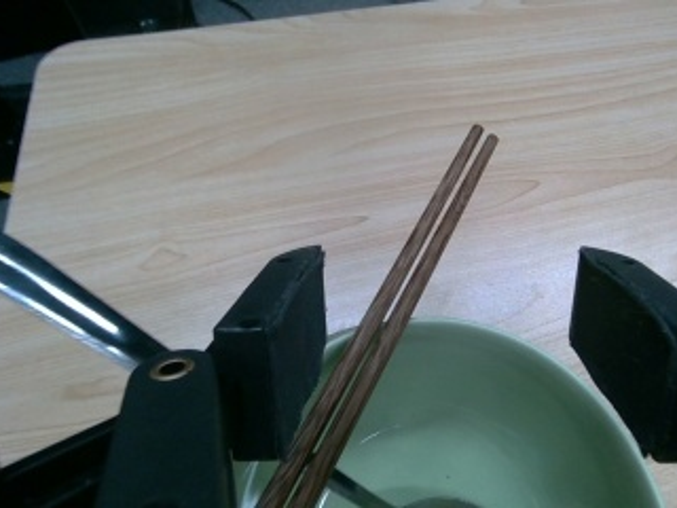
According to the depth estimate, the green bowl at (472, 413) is 16.4 centimetres from the camera.
